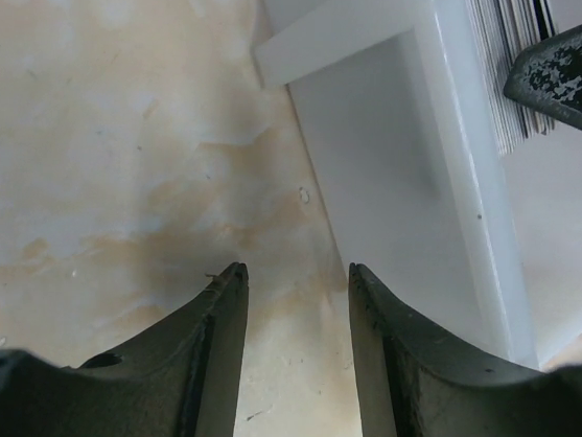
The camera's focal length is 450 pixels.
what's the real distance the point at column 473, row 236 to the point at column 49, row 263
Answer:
113 millimeters
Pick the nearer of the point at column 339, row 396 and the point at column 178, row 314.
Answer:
the point at column 178, row 314
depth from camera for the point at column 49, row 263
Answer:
128 millimeters
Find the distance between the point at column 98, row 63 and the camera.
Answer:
131 millimeters
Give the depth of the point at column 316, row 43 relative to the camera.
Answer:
122 millimeters
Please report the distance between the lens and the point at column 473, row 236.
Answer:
102 millimeters
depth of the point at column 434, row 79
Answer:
95 millimeters
